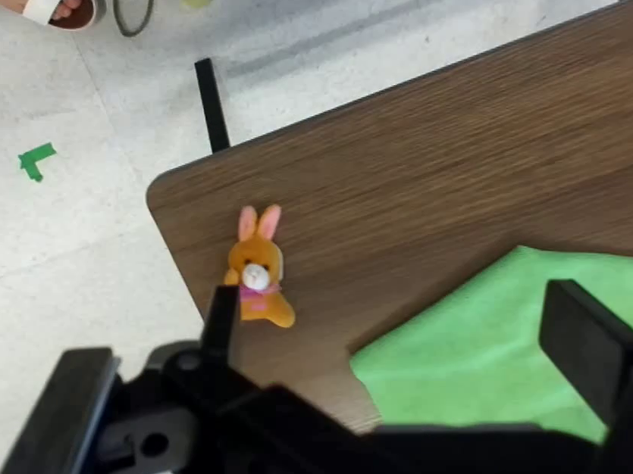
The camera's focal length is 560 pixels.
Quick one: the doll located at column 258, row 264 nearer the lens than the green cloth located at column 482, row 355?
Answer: yes
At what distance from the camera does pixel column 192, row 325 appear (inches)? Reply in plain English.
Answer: Pixel column 192, row 325 has a depth from the camera of 46.8 inches.
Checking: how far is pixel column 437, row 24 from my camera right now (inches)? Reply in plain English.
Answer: The camera is separated from pixel column 437, row 24 by 38.9 inches.
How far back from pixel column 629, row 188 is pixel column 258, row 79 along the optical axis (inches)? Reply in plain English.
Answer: With pixel column 629, row 188 set to zero depth, pixel column 258, row 79 sits at 23.8 inches.
